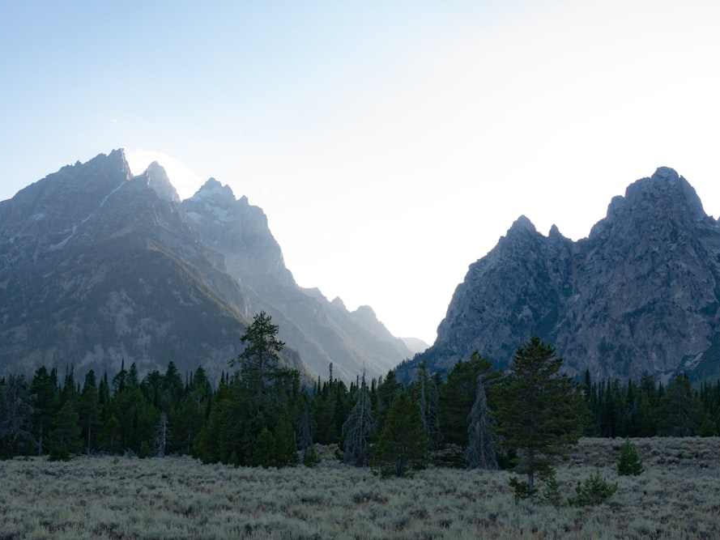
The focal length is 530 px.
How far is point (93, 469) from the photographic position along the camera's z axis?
35904mm

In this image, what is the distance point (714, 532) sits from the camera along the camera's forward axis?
54.1 feet

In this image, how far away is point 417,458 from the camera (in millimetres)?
33704

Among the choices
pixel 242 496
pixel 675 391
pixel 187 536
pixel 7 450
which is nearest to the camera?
pixel 187 536

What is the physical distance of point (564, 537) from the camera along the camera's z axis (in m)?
15.7

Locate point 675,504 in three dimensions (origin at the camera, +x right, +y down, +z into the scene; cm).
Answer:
(1274, 953, 2126)

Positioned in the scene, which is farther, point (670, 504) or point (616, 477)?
point (616, 477)

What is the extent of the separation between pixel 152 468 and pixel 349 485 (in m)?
17.2

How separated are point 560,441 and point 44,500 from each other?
22.0 m

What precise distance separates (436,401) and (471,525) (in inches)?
1311

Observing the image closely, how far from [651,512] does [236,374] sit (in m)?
33.2

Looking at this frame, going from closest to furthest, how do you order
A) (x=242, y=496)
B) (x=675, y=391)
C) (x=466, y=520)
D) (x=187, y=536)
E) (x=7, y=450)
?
(x=187, y=536) < (x=466, y=520) < (x=242, y=496) < (x=7, y=450) < (x=675, y=391)

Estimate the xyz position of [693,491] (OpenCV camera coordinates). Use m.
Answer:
(15.60, 10.37, 24.57)

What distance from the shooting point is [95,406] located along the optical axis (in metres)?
68.1

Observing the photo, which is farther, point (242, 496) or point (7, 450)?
point (7, 450)

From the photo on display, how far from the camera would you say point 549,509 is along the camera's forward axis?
20430mm

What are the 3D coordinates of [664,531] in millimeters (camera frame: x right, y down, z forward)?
(9728, 8381, 16792)

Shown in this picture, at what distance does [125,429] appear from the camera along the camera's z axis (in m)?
69.7

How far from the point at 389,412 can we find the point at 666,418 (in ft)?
187

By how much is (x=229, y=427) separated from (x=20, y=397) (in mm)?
34704

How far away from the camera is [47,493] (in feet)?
77.6

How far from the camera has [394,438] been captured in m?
33.6

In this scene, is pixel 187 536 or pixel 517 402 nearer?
pixel 187 536
